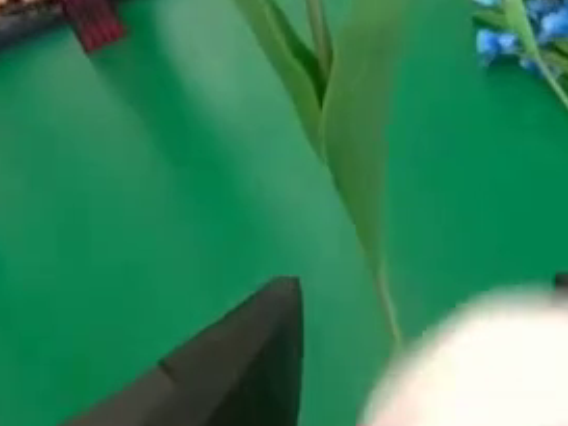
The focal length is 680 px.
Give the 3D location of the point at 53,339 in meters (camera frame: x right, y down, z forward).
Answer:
(-0.164, 0.091, 0.506)

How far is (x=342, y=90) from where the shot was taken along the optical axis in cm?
17.6

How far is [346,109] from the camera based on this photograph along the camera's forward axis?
0.585 ft

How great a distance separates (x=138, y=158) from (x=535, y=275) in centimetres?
36.5

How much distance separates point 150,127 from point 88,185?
0.264 feet

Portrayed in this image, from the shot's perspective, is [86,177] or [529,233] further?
[86,177]

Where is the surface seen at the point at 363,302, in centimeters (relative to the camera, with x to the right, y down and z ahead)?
(5.3, 5.9, 44.3)

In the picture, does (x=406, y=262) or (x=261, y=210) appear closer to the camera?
(x=406, y=262)

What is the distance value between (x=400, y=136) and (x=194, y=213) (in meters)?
0.176

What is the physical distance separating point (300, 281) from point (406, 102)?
0.191 m

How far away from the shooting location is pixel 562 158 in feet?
1.549

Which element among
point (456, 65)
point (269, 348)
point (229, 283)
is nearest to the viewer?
point (269, 348)

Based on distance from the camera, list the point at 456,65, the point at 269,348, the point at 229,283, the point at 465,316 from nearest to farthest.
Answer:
the point at 269,348
the point at 465,316
the point at 229,283
the point at 456,65

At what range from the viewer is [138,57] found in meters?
0.740

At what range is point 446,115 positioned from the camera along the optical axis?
0.539m

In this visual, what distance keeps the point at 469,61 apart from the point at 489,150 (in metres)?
0.114

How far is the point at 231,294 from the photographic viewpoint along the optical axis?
19.04 inches

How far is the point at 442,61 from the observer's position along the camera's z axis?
586 mm

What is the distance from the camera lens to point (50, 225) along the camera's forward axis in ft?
1.950

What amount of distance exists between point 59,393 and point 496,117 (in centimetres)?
37.7

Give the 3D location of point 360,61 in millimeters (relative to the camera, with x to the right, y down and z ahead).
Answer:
(20, -39, 173)

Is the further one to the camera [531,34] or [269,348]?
[531,34]

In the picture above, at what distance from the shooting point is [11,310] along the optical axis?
1.767 feet
